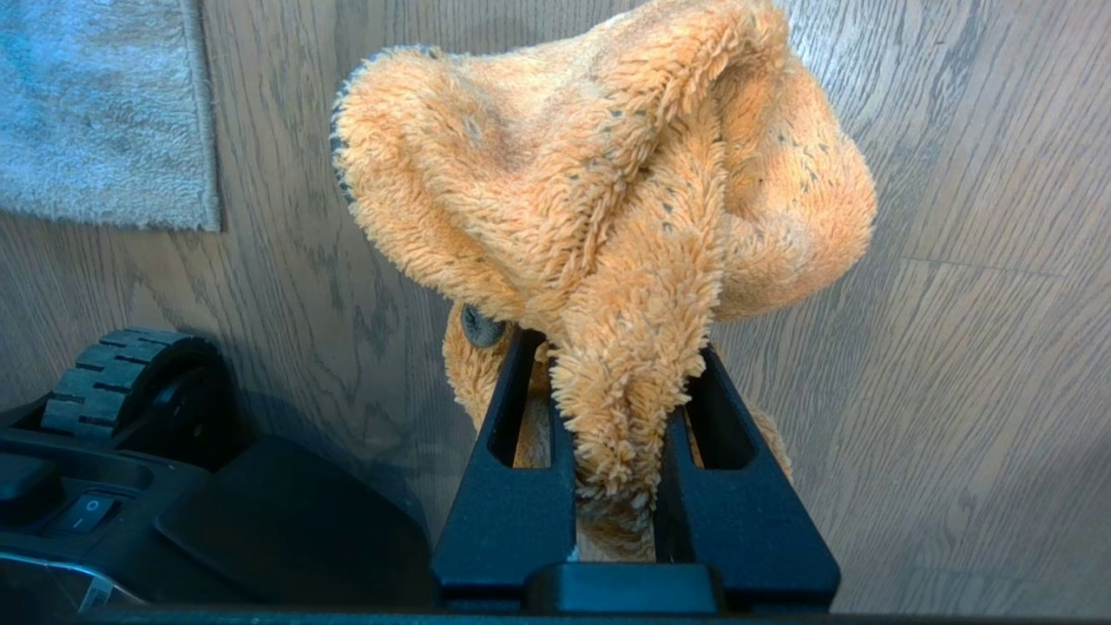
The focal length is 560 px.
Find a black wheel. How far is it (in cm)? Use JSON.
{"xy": [128, 365], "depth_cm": 39.1}
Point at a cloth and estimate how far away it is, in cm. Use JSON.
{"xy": [106, 127], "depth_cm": 38.5}
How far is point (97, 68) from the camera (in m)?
0.371
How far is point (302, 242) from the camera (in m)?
0.434
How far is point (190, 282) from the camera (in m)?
0.458
